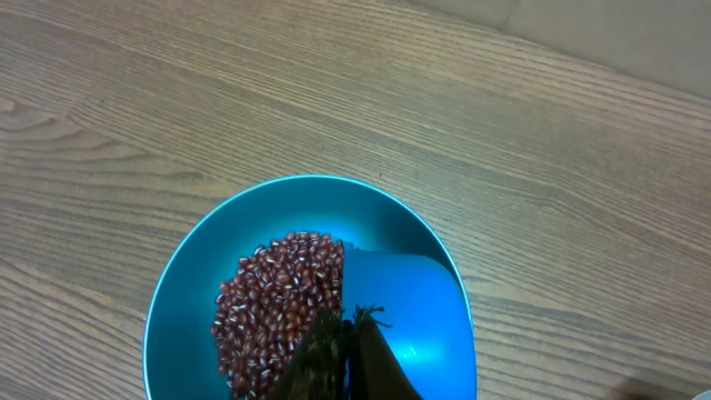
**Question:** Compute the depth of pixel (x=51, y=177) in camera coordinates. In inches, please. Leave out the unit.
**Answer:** 12.0

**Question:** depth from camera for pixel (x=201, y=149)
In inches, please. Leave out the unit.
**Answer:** 12.6

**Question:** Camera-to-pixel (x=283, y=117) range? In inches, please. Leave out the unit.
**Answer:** 13.1

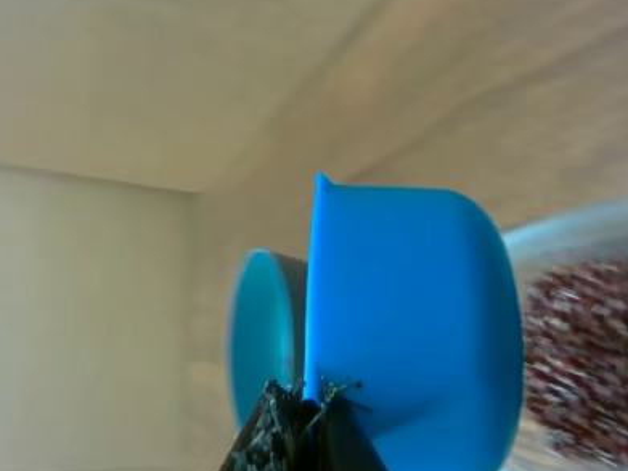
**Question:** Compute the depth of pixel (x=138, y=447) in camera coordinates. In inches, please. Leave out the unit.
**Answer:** 44.6

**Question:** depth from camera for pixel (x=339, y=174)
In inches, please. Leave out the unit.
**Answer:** 21.9

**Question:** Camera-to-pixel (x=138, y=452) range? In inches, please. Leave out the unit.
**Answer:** 44.5

